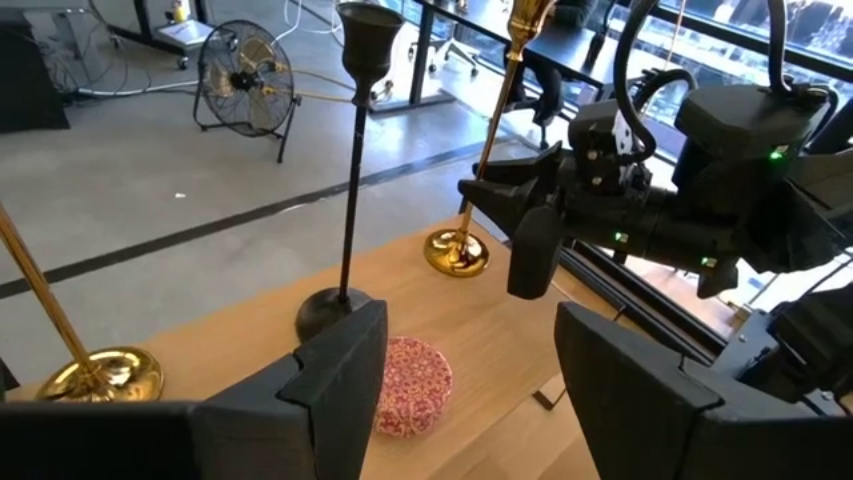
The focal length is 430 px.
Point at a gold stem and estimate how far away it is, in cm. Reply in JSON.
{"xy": [13, 240], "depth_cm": 18.7}
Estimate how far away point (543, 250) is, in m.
0.274
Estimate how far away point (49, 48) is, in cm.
208.4
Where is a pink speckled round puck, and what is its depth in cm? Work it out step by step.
Pixel: (419, 375)
Endpoints: (407, 437), (423, 342)
Size in the image = √((423 − 407)² + (437 − 342)²) = 96 px
Actual size ≈ 6.1 cm
Depth = focal length × actual size ÷ size in the image = 430 × 6.1 ÷ 96 = 27.3 cm
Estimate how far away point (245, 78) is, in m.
2.111
